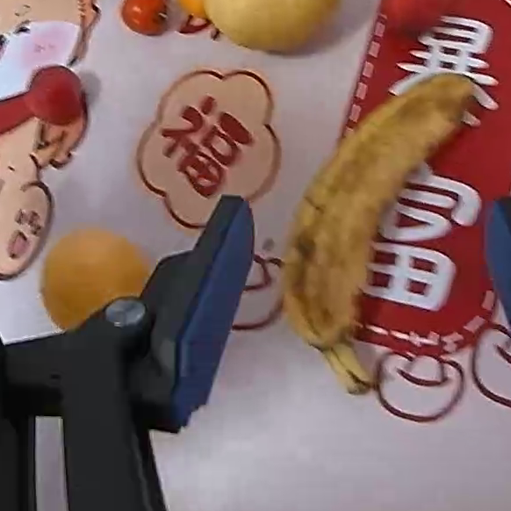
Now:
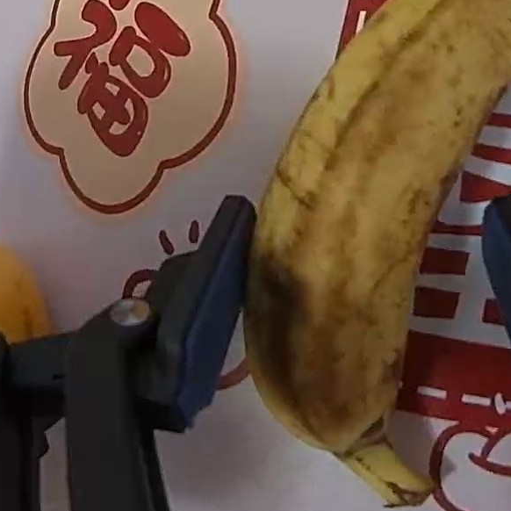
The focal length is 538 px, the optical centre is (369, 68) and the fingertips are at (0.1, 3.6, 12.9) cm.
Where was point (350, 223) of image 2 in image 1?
[338, 220]
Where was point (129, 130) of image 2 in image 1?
[213, 183]
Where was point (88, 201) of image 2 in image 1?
[183, 222]
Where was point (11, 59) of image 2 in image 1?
[127, 135]
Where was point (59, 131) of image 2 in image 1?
[163, 181]
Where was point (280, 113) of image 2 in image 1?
[302, 178]
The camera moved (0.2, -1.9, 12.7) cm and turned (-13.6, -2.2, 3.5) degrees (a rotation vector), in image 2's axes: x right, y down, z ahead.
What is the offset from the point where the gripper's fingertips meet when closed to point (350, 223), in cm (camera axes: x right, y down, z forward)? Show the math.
In image 1: (338, 220)
Lens distortion: small
With the camera's turn undone = (338, 220) rotated by (13.6, 2.2, -3.5) degrees = (365, 89)
Disparity in y = 89 - 223 = -134 px
Pixels from centre = 89 - 68 = 21 px
Depth = (focal length * move down - pixels from centre * move ahead) / disparity = (538 * (-1.9) - 21 * 12.7) / (-134) = (-1022.2 - 266.7) / (-134) = -1288.9 / (-134) = 9.6 cm
Right of the camera = (x - centre x) * depth / focal length = (350 - 369) * 9.6 / 538 = -0.3 cm
Down from the camera = (y - centre y) * depth / focal length = (223 - 68) * 9.6 / 538 = 2.8 cm
From the fingertips = (right, down, depth) - fingertips = (-0.3, 2.8, 9.6) - (0.1, 3.6, 12.9) = (-0.4, -0.8, -3.3) cm
Between the fingers? maybe
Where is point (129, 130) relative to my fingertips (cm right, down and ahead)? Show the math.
In image 1: (213, 183)
Lens distortion: large, but it mostly cancels out here
With the camera's turn undone = (213, 183) rotated by (13.6, 2.2, -3.5) degrees = (242, 61)
Disparity in x = 242 - 129 = 113 px
Pixels from centre = 242 - 369 = -127 px
Depth = (focal length * move right - pixels from centre * move ahead) / disparity = (538 * 0.2 - (-127) * 12.7) / 113 = (107.6 - (-1612.9)) / 113 = 1720.5 / 113 = 15.2 cm
Right of the camera ≈ -7.3 cm
Down from the camera ≈ 1.9 cm
From the fingertips = (right, down, depth) - fingertips = (-7.3, 1.9, 15.2) - (0.1, 3.6, 12.9) = (-7.4, -1.7, 2.3) cm
Between the fingers? no
